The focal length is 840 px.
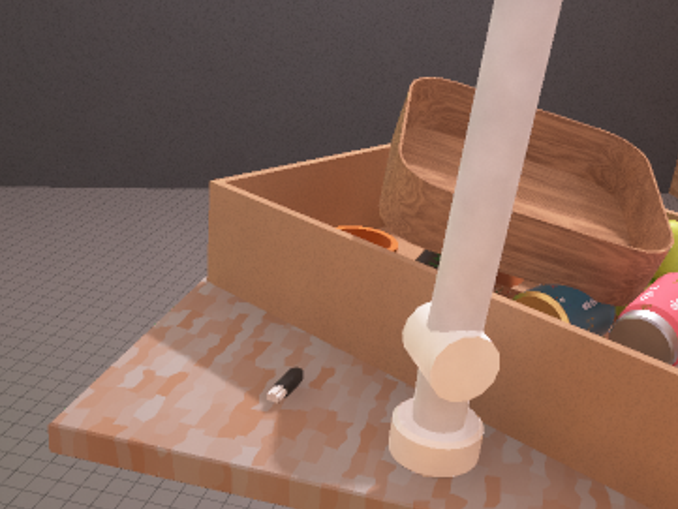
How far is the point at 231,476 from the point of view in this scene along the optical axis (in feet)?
2.177

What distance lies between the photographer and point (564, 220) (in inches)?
35.86

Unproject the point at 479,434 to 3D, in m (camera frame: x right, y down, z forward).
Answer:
(0.114, 0.146, 0.669)

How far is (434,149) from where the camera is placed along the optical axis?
962mm

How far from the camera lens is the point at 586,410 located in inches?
26.33

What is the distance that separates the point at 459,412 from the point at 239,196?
0.364 metres

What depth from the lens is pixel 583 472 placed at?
2.246 ft

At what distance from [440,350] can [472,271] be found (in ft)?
0.209

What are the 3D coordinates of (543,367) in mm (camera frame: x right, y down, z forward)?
(171, 94, 688)

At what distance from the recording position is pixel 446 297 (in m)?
0.624

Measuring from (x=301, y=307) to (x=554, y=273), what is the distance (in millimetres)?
261

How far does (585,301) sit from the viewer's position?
79.3 centimetres

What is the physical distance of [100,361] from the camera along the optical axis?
2.455 metres

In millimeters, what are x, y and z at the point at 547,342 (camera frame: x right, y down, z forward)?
(172, 73, 680)

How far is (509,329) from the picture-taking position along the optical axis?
0.702 meters
